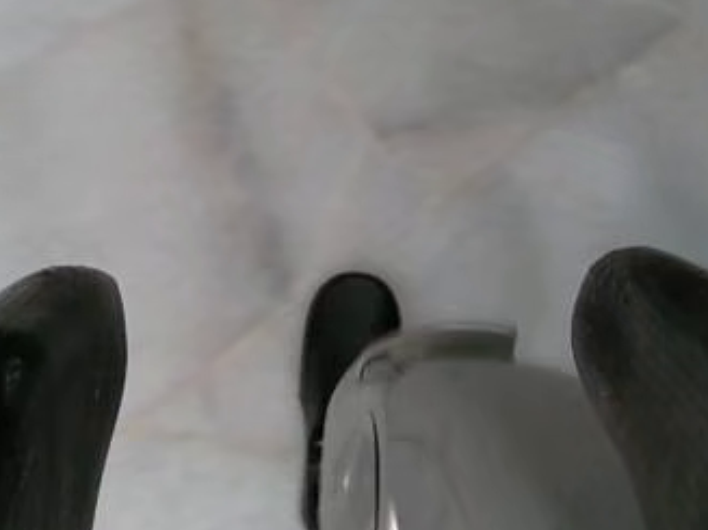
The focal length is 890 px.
The spot at (308, 146) appears at a camera distance of 67.1 cm.
The spot at (330, 156) appears at a camera distance of 67.1 cm.
The spot at (169, 275) appears at a camera distance of 66.4 cm.
The spot at (118, 171) appears at a camera distance of 66.5 cm.
The spot at (659, 355) appears at a camera distance of 8.6 cm.
The spot at (464, 191) appears at a camera distance of 67.5 cm.
The straight-line distance between the spot at (118, 171) and the spot at (330, 156) is 16.3 cm.
The straight-line distance between the spot at (308, 146) and the spot at (169, 275) is 14.5 cm.
